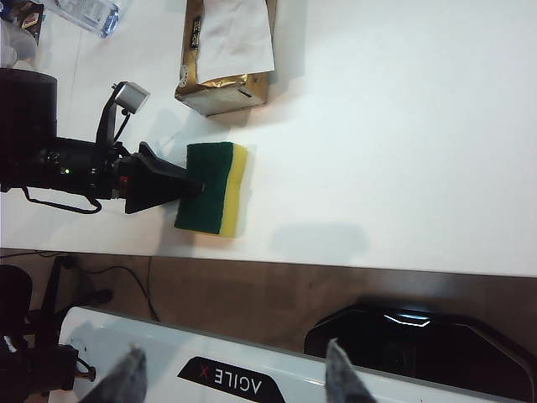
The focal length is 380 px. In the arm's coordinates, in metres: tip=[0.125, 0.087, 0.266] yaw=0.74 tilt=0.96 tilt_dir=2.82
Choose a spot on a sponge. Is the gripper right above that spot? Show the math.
Sponge: at (215, 164)
Spot straight below the gripper: (520, 307)
Error right in the picture ~ -0.222 m
Error up in the picture ~ 0.153 m
Picture right, in the arm's axes = (cos(yaw), sin(yaw)) = (cos(0.74), sin(0.74)) = (0.738, 0.674)
Picture up, in the arm's axes = (-sin(yaw), cos(yaw)) = (-0.674, 0.738)
Move = error right * picture right + error up * picture up = -0.222 * (0.738, 0.674) + 0.153 * (-0.674, 0.738) = (-0.267, -0.037) m
Goal = tip + move = (0.125, 0.087) + (-0.267, -0.037) = (-0.142, 0.050) m
Distance to move = sqrt((-0.267)**2 + (-0.037)**2) = 0.270 m
Lined up (within 0.02 m)? 0.270 >= 0.02, so no
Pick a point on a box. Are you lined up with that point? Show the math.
Box: at (233, 92)
Spot straight below the gripper: (520, 307)
Error right in the picture ~ -0.189 m
Error up in the picture ~ 0.225 m
Picture right, in the arm's axes = (cos(yaw), sin(yaw)) = (cos(0.74), sin(0.74)) = (0.738, 0.674)
Picture up, in the arm's axes = (-sin(yaw), cos(yaw)) = (-0.674, 0.738)
Move = error right * picture right + error up * picture up = -0.189 * (0.738, 0.674) + 0.225 * (-0.674, 0.738) = (-0.291, 0.039) m
Goal = tip + move = (0.125, 0.087) + (-0.291, 0.039) = (-0.166, 0.126) m
Distance to move = sqrt((-0.291)**2 + 0.039**2) = 0.294 m
Lined up (within 0.02 m)? 0.294 >= 0.02, so no
